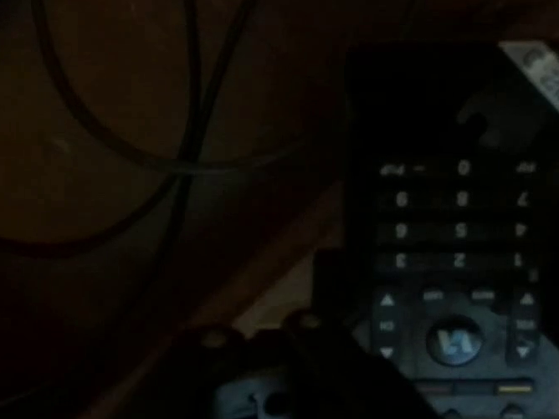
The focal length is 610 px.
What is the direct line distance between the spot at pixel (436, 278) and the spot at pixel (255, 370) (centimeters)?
6.1 centimeters.

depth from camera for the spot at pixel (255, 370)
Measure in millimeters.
116 millimeters.

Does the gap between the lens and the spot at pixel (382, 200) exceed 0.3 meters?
No.

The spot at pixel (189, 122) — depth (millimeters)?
343 millimeters.

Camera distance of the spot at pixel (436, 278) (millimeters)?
155 millimeters.

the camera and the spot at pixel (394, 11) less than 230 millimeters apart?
No.

